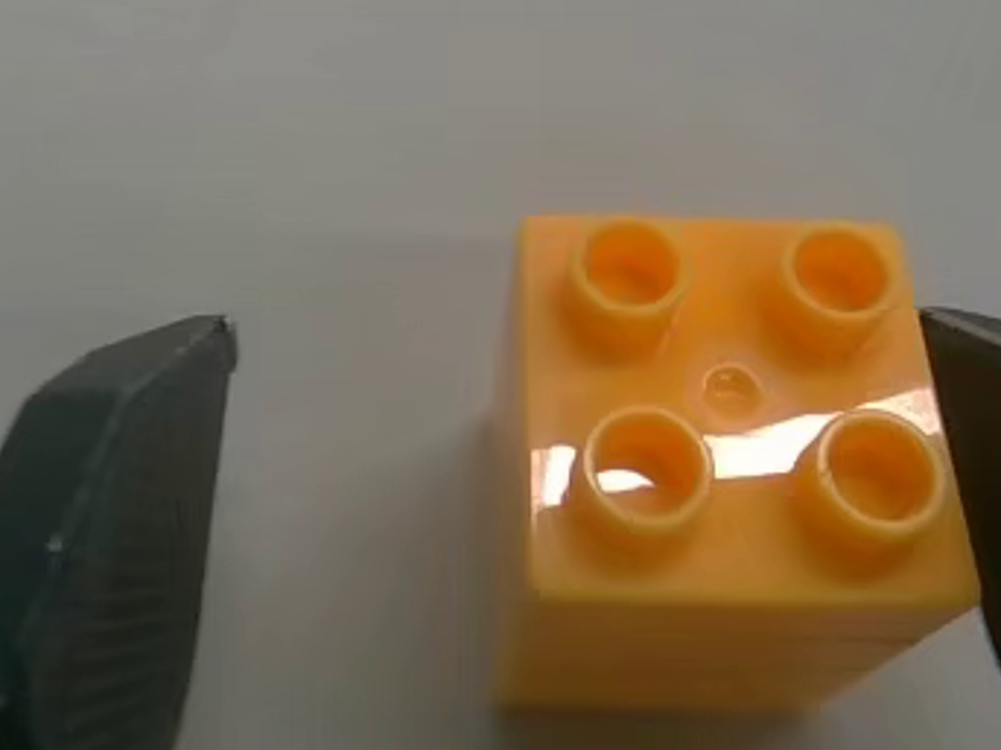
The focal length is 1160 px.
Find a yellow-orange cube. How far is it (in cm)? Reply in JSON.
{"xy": [733, 523], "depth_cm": 8.2}
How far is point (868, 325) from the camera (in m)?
0.09
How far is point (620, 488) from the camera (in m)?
0.08
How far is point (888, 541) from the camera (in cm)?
7.9
